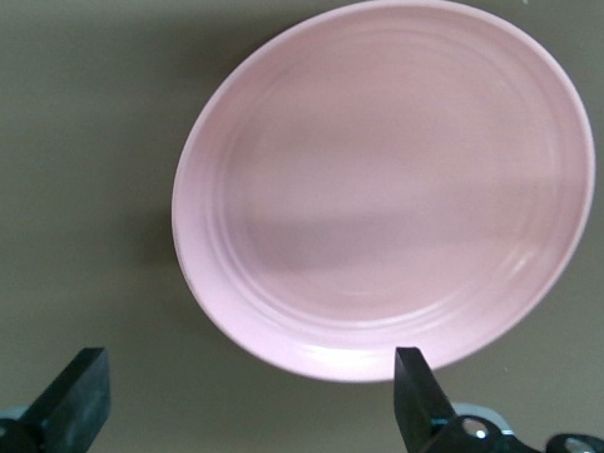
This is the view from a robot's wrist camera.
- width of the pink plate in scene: 19.4 centimeters
